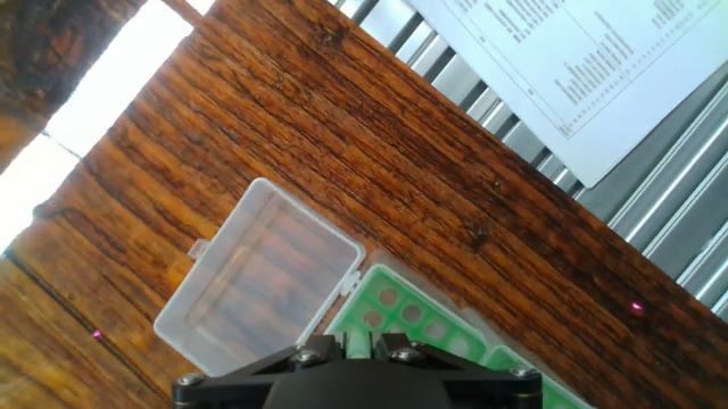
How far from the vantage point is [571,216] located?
447 mm

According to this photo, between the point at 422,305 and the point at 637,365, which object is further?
the point at 637,365

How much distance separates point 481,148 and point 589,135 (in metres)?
0.09

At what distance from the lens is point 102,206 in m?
0.45

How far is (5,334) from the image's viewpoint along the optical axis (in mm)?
457

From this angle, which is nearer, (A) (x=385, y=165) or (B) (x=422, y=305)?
(B) (x=422, y=305)

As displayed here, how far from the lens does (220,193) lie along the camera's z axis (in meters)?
0.45

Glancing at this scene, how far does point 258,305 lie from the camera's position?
17.72 inches

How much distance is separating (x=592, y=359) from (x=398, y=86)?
0.29 meters

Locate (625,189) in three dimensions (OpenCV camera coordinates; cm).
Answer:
(22.4, -0.9, 44.7)

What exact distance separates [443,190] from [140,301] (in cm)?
28.3

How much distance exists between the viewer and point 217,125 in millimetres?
448

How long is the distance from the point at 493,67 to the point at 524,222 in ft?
0.45

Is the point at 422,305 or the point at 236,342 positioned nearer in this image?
the point at 422,305

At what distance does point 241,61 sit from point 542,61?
0.26m

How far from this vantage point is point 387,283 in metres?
0.32

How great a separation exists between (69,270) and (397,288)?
0.31 metres

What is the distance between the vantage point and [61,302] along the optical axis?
0.46 metres

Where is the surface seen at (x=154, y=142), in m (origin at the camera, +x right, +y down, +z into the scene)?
(-0.185, -0.050, 0.449)

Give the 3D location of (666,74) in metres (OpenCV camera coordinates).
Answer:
(0.256, -0.107, 0.441)

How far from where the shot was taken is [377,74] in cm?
44.6
